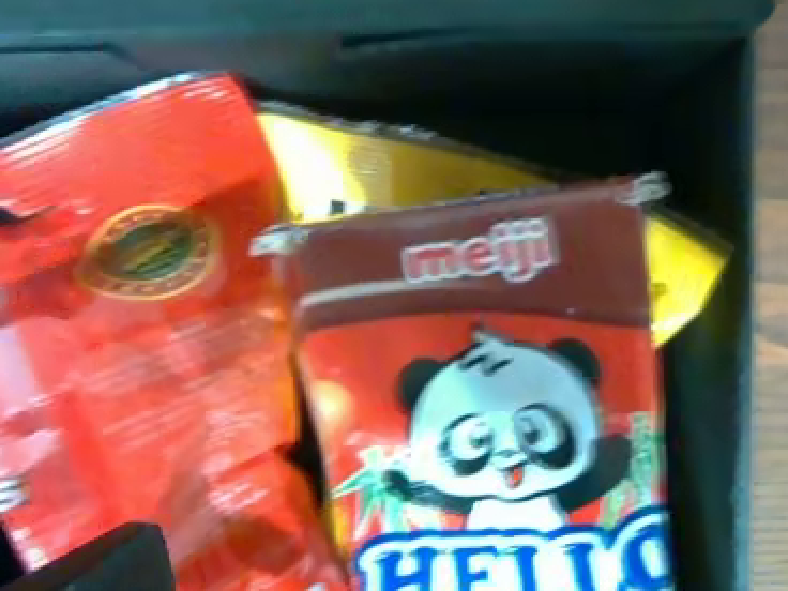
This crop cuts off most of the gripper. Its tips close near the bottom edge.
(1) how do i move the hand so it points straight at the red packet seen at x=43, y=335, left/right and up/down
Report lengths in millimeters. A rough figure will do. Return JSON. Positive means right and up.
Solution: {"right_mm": -85, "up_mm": 10}
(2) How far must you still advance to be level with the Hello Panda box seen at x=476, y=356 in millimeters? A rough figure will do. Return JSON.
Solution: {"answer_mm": 34}
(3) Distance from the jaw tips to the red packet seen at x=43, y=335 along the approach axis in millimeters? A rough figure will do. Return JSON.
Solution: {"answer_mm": 48}
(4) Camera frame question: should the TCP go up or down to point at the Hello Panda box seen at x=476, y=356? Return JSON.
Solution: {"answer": "up"}
